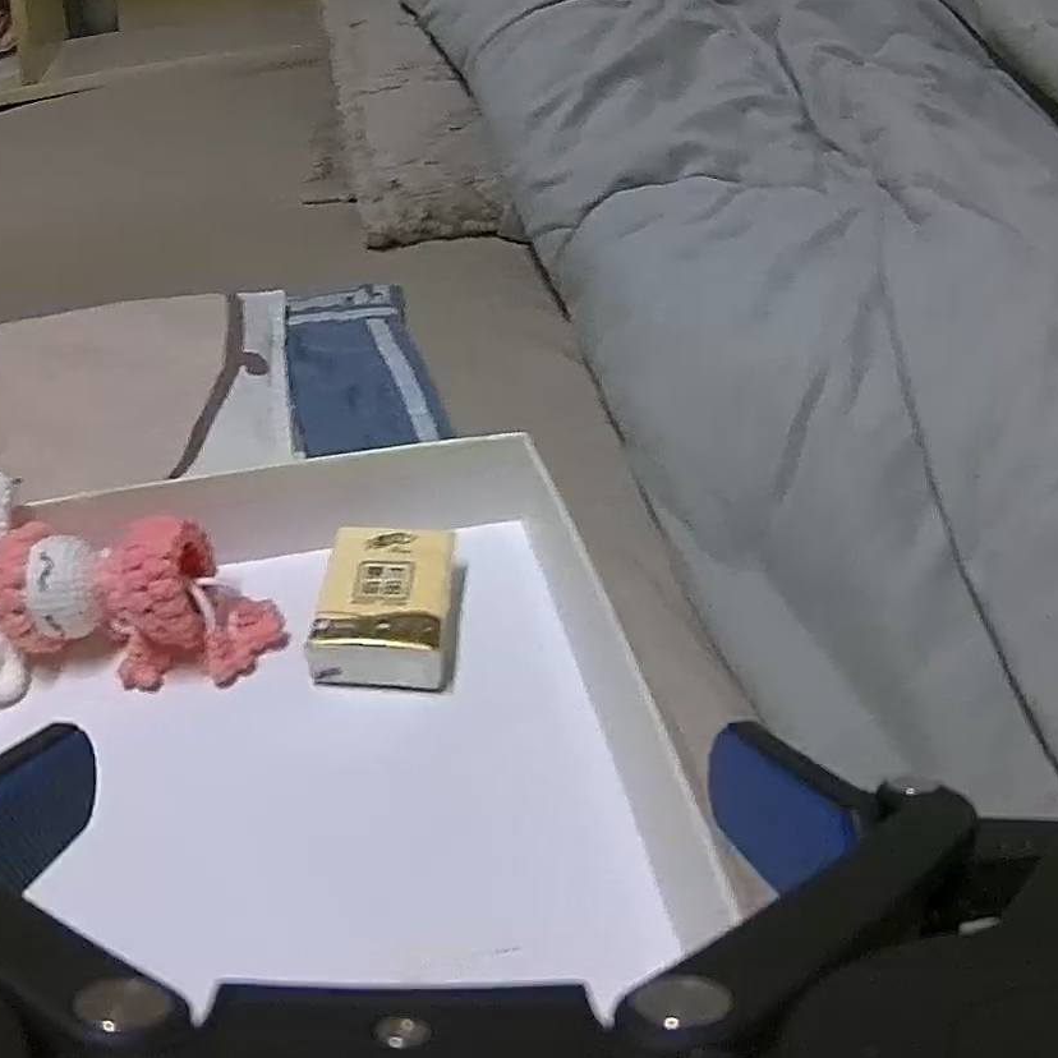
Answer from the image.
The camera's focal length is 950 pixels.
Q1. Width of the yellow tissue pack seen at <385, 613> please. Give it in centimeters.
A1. 5.7 centimeters.

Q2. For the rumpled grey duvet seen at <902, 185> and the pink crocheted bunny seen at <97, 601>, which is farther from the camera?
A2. The rumpled grey duvet.

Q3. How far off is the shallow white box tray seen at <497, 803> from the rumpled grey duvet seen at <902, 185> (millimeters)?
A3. 386 millimeters.

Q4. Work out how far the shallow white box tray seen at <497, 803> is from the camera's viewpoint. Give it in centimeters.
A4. 33.4 centimeters.

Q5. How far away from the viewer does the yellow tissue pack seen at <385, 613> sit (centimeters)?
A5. 37.3 centimeters.

